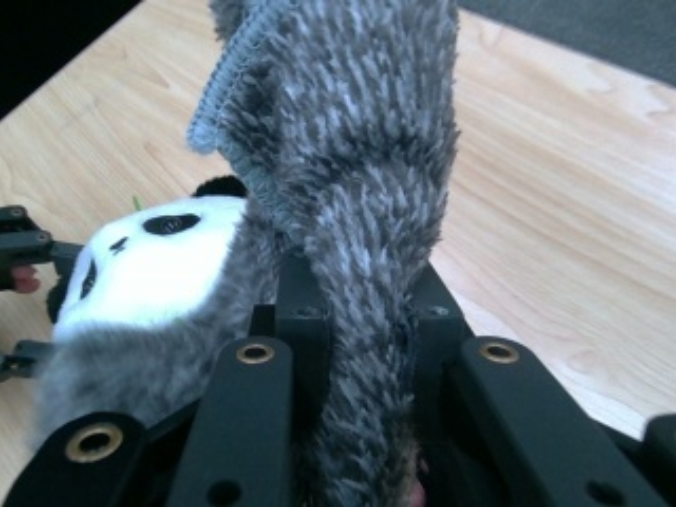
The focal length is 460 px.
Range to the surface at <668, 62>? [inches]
42.9 inches.

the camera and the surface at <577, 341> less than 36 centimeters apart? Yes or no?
Yes.

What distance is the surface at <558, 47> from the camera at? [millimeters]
341 millimeters.

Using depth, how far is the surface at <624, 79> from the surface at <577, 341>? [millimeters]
189 millimeters.

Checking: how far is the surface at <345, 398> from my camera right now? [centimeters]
7.8 centimeters.

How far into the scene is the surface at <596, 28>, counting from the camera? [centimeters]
116.9 centimeters.

